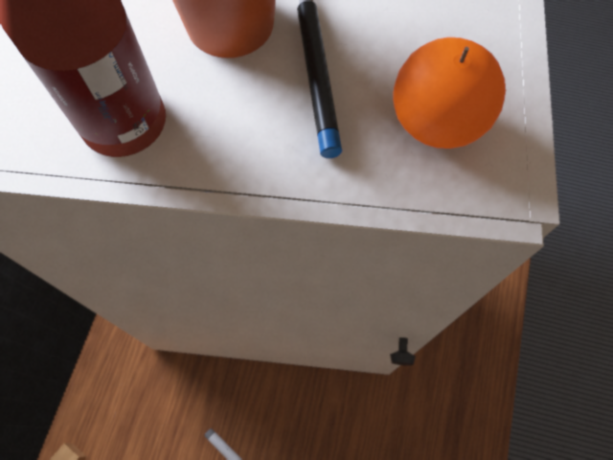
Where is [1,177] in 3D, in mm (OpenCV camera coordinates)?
(-185, -32, 332)

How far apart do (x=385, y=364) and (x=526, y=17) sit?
0.543m

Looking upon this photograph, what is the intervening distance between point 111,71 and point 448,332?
2.534 ft

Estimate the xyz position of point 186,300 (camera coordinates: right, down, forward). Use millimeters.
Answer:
(-120, 70, 545)

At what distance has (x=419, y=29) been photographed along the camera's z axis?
1.231 ft

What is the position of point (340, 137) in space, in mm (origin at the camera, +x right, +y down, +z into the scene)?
(21, -58, 343)

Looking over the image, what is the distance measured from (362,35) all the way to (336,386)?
64.3 centimetres

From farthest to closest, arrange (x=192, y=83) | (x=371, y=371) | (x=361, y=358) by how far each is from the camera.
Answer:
(x=371, y=371), (x=361, y=358), (x=192, y=83)

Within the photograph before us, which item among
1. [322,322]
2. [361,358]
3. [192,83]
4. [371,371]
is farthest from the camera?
[371,371]

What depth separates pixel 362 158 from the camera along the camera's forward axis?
0.338m

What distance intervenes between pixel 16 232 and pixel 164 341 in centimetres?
44.7

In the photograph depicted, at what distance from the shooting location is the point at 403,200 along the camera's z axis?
328mm

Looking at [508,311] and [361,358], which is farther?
[508,311]

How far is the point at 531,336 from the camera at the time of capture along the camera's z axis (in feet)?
5.737

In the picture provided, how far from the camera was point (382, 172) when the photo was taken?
0.334m

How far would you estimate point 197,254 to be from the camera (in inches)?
15.80

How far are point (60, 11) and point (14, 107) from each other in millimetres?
139

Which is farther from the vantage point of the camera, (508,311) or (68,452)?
(508,311)

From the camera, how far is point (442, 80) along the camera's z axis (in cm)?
29.2

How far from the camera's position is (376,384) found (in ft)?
2.914

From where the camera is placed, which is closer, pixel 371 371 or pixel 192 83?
pixel 192 83

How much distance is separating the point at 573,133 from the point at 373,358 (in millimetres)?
1642

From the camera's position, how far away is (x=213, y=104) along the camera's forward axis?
35.2 cm
